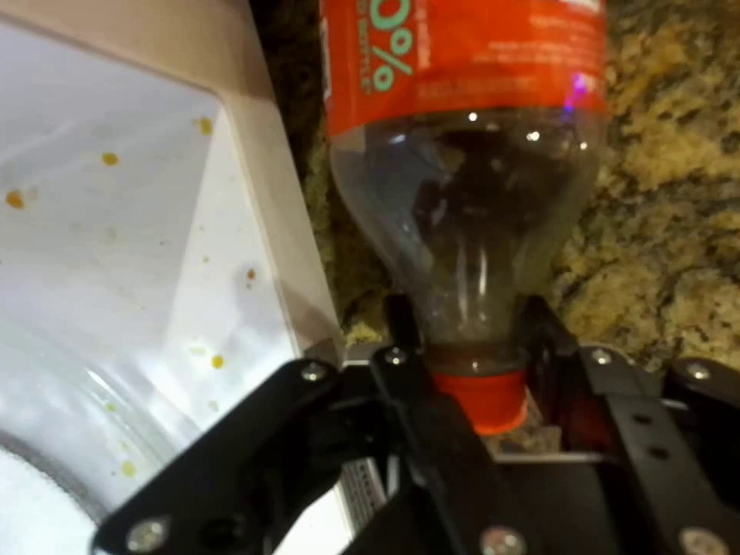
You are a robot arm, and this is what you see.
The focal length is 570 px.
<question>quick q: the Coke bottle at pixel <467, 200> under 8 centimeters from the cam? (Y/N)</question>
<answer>N</answer>
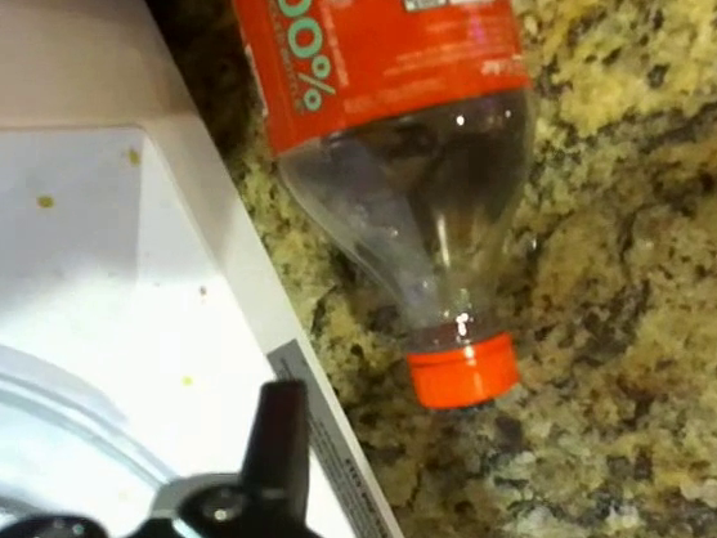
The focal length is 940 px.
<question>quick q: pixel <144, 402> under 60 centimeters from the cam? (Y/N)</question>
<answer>Y</answer>
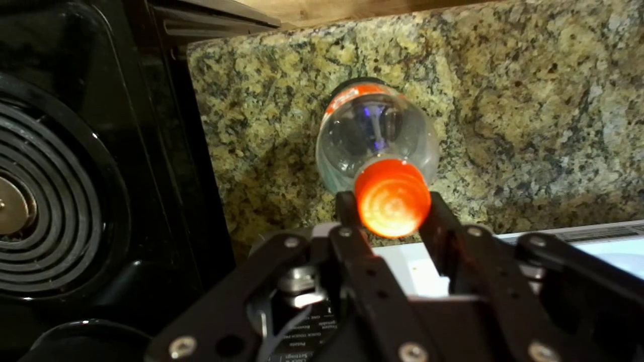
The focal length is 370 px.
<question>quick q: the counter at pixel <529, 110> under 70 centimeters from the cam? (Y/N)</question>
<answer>Y</answer>
